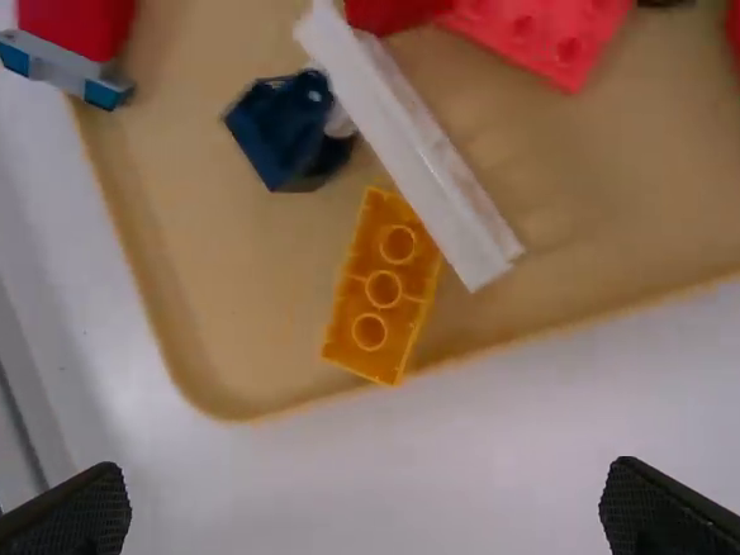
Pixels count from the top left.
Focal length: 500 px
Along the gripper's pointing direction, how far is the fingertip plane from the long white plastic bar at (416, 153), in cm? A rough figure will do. 8 centimetres from the fingertips.
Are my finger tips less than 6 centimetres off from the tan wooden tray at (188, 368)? no
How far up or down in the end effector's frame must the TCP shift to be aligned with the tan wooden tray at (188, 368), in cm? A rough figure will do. Shift 5 centimetres down.
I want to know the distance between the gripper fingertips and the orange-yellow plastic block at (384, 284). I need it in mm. 91 millimetres.
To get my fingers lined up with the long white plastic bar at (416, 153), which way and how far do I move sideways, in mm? Looks like 15 millimetres right.
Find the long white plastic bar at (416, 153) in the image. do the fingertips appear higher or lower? The fingertips are lower in the image.
